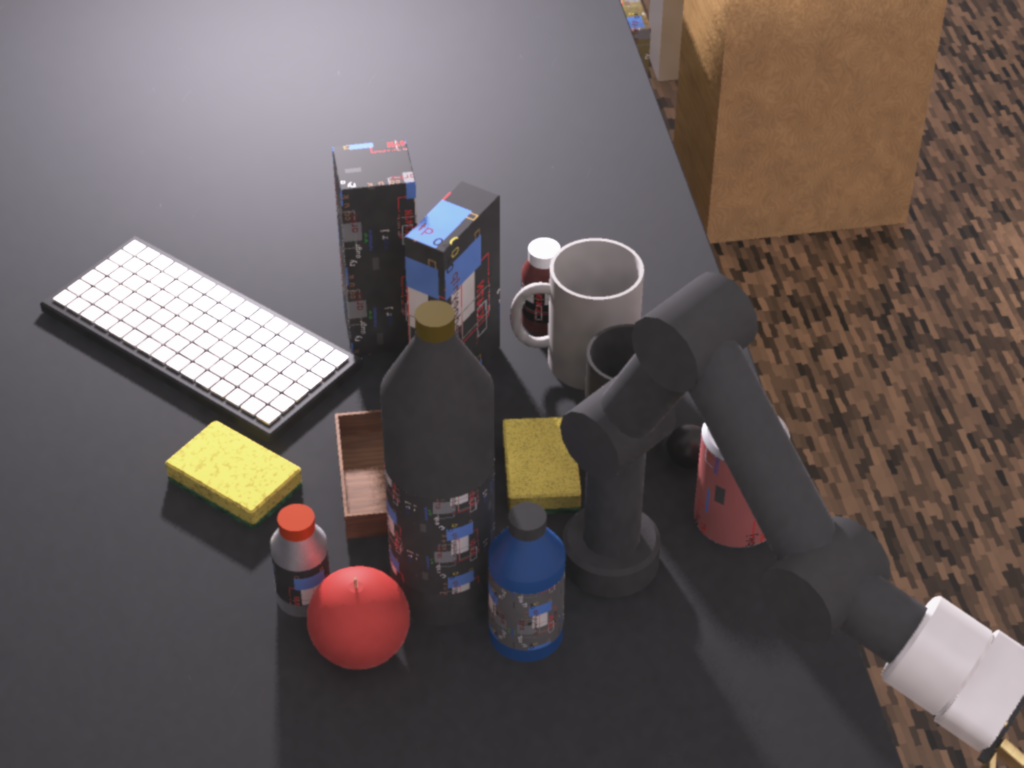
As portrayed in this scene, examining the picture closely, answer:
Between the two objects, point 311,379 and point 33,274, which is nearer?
point 311,379

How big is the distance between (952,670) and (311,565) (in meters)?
0.536

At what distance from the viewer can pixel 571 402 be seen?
73.27 inches

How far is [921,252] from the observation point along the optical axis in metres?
3.222

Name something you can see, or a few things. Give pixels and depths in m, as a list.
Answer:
- mug [582,313]: 1.808 m
- ball [685,446]: 1.773 m

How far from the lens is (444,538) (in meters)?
1.593

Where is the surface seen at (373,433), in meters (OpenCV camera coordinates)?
(-0.127, 0.045, 1.827)

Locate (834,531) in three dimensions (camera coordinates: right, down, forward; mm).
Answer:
(230, 105, 1420)

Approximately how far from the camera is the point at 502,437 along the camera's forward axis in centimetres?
182.8

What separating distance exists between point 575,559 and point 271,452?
299 mm

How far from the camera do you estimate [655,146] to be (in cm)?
214.5

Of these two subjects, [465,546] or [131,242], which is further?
[131,242]

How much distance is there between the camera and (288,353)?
74.13 inches

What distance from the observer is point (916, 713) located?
2561mm

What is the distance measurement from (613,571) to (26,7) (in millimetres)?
1108

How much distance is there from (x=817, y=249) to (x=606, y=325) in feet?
4.849

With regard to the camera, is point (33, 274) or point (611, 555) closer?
point (611, 555)

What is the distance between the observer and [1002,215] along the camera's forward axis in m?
3.291
